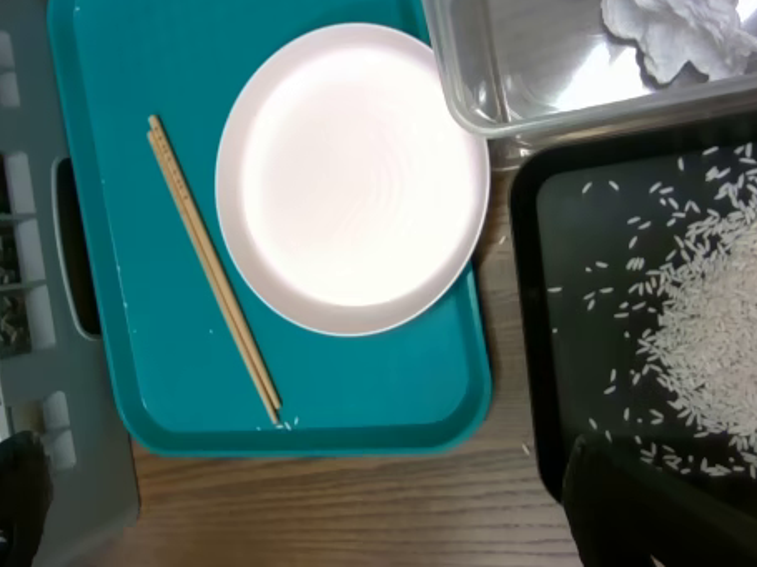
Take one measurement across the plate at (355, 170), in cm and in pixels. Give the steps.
Actual size ≈ 18.9 cm
Opposite edges: (274, 55), (422, 312)
Apparent size = √((422 − 274)² + (312 − 55)²) = 297 px
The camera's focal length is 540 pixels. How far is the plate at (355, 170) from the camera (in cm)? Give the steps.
Depth = focal length × actual size ÷ apparent size = 540 × 18.9 ÷ 297 = 34.4 cm
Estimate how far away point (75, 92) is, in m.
0.45
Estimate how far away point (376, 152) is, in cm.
33.8
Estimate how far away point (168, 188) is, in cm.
42.0
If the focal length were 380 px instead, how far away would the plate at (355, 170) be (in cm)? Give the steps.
Depth = focal length × actual size ÷ apparent size = 380 × 18.9 ÷ 297 = 24.2 cm
